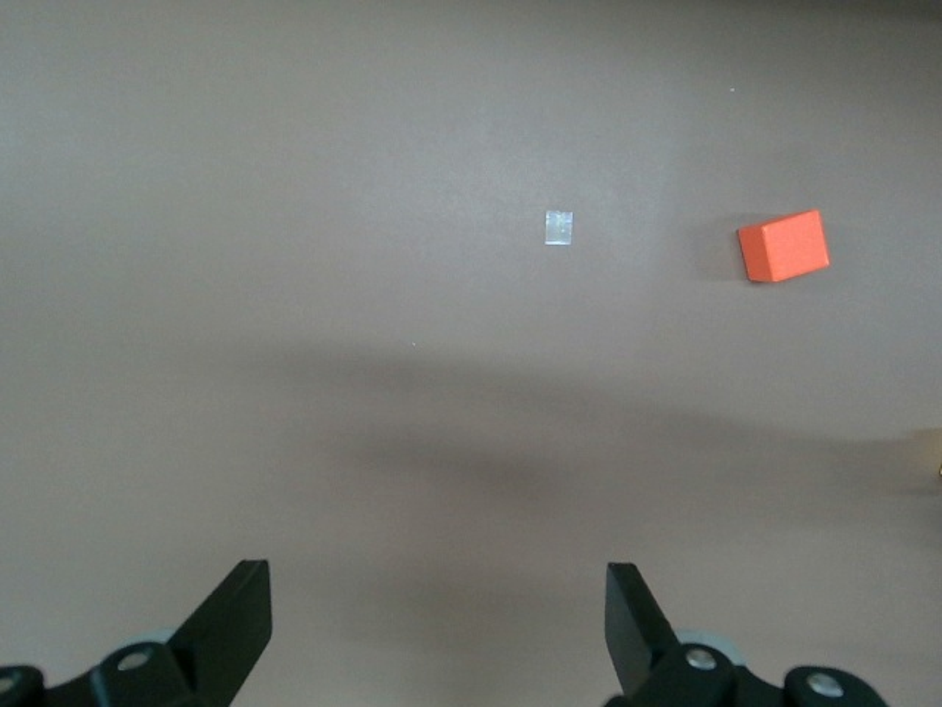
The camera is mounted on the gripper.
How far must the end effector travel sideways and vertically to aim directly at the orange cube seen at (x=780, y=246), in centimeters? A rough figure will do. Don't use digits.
right twenty-seven centimetres and up thirteen centimetres
